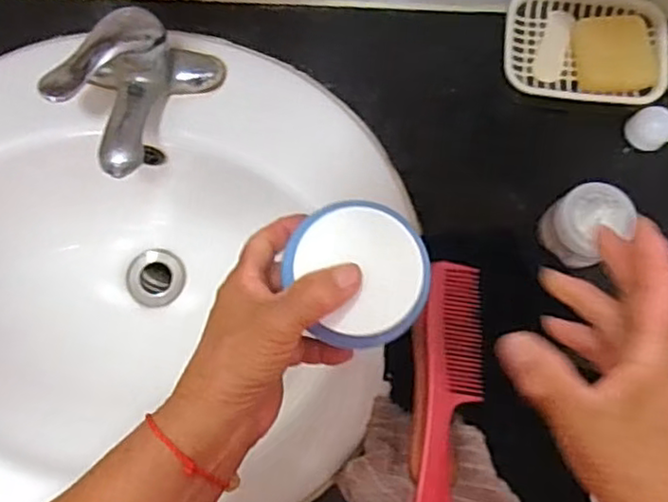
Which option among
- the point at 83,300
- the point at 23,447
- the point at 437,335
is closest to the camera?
the point at 437,335

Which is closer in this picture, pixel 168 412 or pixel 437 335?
pixel 168 412

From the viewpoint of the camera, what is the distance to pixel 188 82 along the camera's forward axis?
57.6 cm

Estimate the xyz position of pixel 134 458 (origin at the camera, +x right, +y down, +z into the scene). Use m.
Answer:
(-0.100, 0.104, 0.321)

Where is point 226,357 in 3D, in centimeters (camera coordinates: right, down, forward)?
(-5.5, 5.5, 33.4)

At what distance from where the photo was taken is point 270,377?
1.111ft

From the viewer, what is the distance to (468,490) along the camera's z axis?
478 millimetres

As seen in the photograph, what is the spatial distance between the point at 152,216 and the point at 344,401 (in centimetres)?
28.0

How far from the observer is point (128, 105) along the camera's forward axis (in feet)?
1.744

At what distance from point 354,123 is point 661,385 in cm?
35.3

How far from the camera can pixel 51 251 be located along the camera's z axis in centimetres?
63.3

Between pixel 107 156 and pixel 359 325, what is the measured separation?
27.0cm

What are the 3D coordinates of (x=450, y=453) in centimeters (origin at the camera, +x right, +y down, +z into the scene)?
(8.4, 14.8, 49.1)

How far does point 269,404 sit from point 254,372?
34mm

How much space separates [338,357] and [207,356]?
0.320 ft

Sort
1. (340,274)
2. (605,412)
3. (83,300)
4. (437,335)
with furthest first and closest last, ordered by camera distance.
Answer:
1. (83,300)
2. (437,335)
3. (340,274)
4. (605,412)

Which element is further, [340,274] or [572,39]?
[572,39]

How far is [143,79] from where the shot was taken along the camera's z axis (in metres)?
0.545

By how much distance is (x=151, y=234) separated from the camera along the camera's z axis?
26.83 inches

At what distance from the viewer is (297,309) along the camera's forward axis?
33.5 centimetres

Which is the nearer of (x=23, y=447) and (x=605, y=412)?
(x=605, y=412)

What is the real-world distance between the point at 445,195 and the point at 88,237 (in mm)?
355

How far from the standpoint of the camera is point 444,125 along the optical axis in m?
0.614
